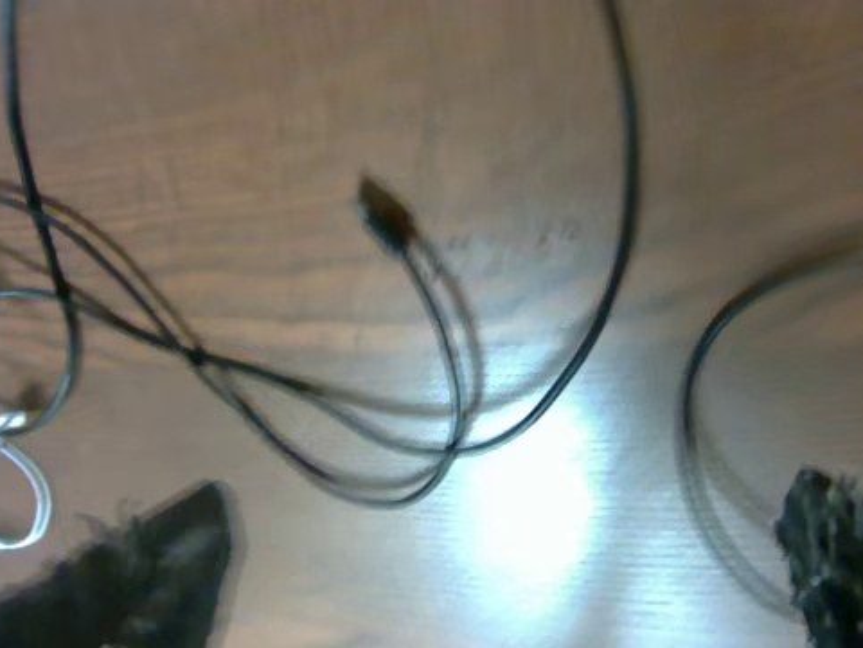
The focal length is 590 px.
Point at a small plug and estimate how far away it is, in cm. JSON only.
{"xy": [387, 216], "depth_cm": 26.5}
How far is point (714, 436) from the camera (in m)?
0.255
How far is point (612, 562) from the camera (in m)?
0.289
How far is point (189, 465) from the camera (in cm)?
35.2
